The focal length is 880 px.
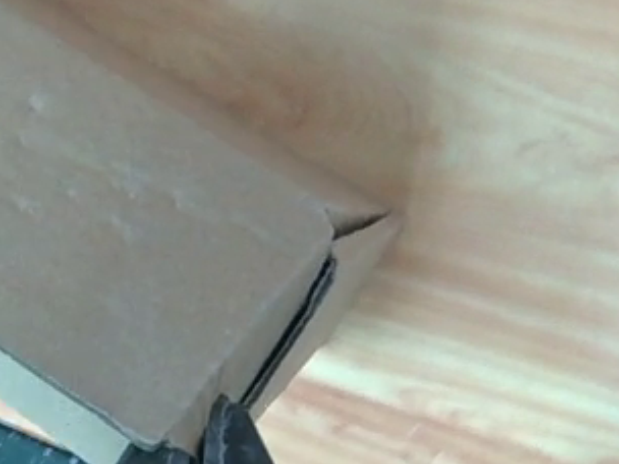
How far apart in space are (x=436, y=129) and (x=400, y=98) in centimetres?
1.7

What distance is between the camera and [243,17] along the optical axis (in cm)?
33.8

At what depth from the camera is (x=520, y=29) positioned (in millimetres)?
321

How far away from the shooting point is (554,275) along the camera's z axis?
0.33 m

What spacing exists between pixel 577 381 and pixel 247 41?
0.573 ft

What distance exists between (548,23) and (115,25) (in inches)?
6.31

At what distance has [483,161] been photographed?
32.7cm

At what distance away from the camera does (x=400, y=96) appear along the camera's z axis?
0.33 m

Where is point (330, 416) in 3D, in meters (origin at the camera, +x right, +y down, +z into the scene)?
(0.008, 0.074, 0.346)

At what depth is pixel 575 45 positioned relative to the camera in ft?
1.04

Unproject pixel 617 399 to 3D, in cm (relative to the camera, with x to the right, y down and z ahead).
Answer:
(10.9, 6.1, 32.6)

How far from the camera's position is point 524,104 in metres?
0.32

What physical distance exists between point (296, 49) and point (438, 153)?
6.5 cm

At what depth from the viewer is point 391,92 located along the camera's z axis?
0.33m

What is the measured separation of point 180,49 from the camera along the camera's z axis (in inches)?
13.52

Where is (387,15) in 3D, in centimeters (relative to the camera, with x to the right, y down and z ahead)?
(2.6, -7.7, 32.8)
